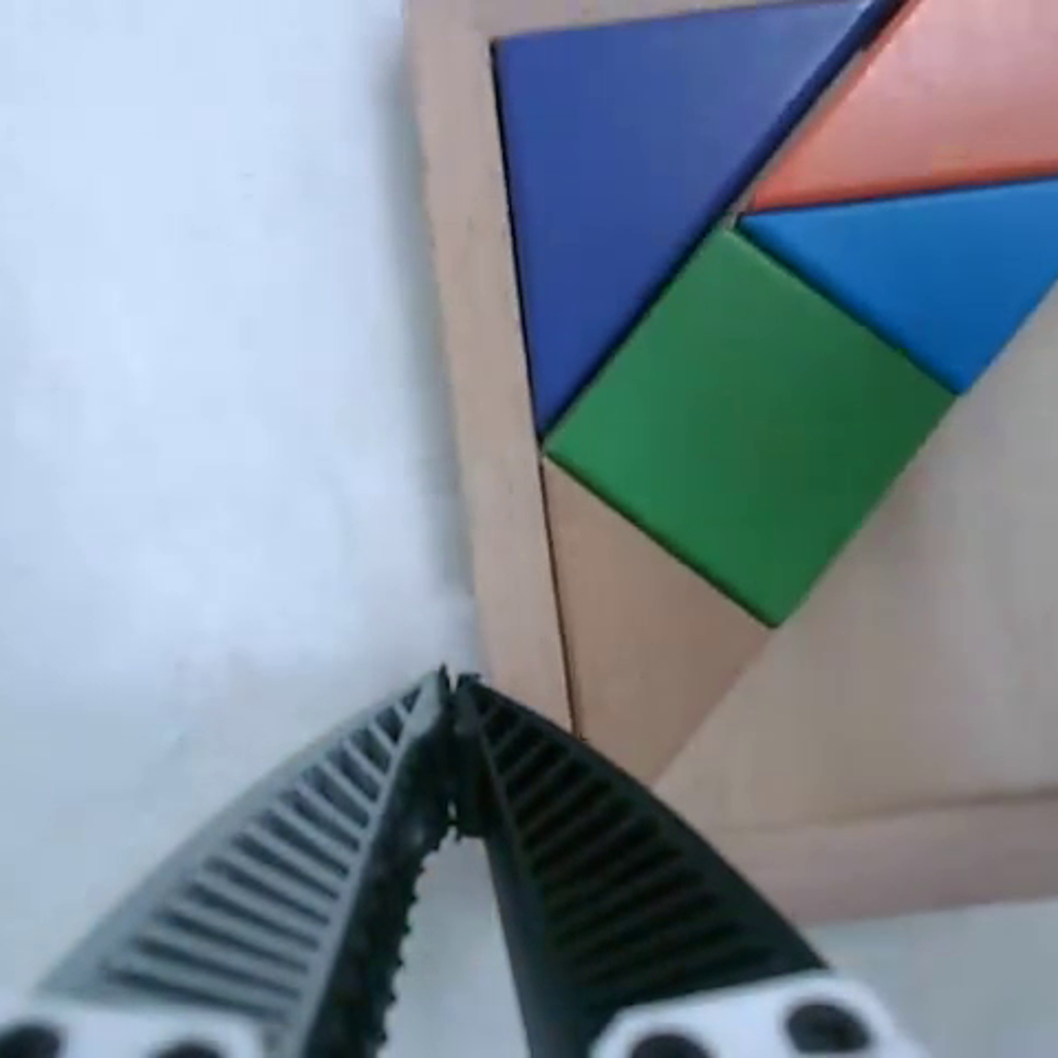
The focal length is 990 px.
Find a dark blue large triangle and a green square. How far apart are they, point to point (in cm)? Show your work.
Dark blue large triangle: pixel (638, 122), depth ≈ 12.6 cm
Green square: pixel (752, 419), depth ≈ 12.5 cm
Offset in the image plane ≈ 4.0 cm
Depth offset = 12.6 - 12.5 = 0.1 cm
Total distance = √(offset in the image plane² + depth offset²) = √(4.0² + 0.1²) = 4.0 cm
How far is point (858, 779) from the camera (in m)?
0.130
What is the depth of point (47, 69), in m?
0.137
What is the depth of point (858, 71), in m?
0.125
